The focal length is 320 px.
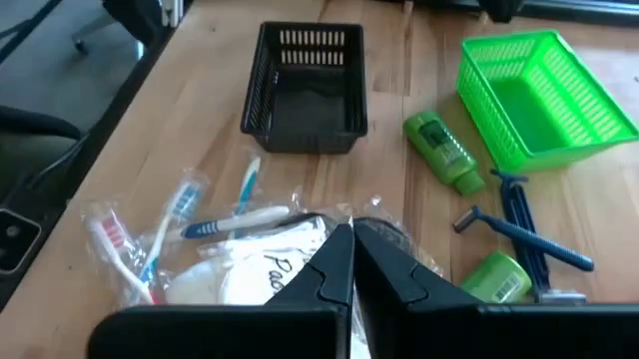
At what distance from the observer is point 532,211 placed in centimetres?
30.3

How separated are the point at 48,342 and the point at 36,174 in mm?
142

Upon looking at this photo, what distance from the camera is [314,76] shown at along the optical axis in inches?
15.09

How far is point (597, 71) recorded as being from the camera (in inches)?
15.70

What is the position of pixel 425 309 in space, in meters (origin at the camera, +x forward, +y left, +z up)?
(0.054, -0.017, -0.022)

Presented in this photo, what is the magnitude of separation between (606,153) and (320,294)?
41.1cm

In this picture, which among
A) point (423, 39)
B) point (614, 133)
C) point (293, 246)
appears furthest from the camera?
point (423, 39)

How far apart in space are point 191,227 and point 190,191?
31 mm

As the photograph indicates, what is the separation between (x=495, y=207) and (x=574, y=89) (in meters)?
0.16

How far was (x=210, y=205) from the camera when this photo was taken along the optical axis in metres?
0.29

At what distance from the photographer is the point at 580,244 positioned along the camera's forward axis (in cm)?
28.8

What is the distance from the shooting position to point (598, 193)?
0.31m

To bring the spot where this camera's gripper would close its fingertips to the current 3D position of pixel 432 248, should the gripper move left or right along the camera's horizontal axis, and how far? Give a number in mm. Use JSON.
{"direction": "right", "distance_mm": 84}

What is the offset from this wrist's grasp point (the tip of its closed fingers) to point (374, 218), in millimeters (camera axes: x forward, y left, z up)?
(180, -33, -18)

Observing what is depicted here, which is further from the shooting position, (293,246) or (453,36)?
(453,36)

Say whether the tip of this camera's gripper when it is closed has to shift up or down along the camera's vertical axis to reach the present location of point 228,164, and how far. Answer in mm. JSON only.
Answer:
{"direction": "up", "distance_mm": 33}

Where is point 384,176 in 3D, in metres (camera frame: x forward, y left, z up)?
(0.319, -0.058, 0.002)

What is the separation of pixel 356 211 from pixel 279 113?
142 mm

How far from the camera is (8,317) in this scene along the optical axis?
0.820ft

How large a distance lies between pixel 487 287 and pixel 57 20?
2.27 metres

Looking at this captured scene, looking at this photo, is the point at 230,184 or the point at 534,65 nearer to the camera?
the point at 230,184

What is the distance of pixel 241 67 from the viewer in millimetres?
391

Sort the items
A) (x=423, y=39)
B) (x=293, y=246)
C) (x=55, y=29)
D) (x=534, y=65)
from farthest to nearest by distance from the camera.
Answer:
(x=55, y=29) → (x=423, y=39) → (x=534, y=65) → (x=293, y=246)

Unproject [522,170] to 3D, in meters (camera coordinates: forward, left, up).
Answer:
(0.306, -0.188, 0.008)

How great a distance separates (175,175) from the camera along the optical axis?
314mm

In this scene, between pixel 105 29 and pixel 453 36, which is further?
pixel 105 29

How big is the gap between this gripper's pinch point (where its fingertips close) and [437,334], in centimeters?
6.4
